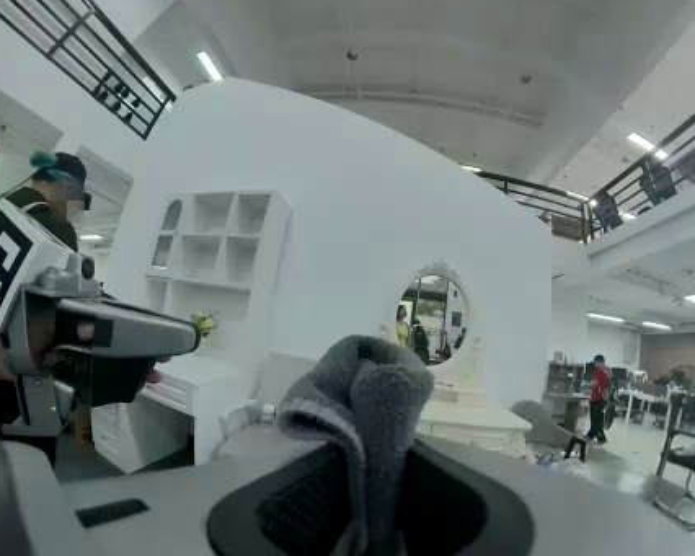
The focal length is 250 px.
Prompt: Can you estimate how far pixel column 229, row 163 is from pixel column 163, row 442?
A. 2.19 m
B. 4.44 m
Response: A. 2.19 m

Prompt: Between pixel column 229, row 163 and pixel column 181, row 419, which is further from where the shot was taken?
A. pixel column 181, row 419
B. pixel column 229, row 163
Response: B. pixel column 229, row 163

Prompt: Pixel column 230, row 196 is how far from the camera?
A. 1.63 m
B. 2.42 m
C. 0.74 m
D. 1.10 m
Response: A. 1.63 m

Prompt: Tell me the distance between the camera and pixel column 438, row 232.
A. 1.55 m
B. 0.33 m
C. 0.71 m
Response: A. 1.55 m

Prompt: At what distance from the camera does pixel column 230, row 207 appear?
A. 1.60 m
B. 1.04 m
Response: A. 1.60 m

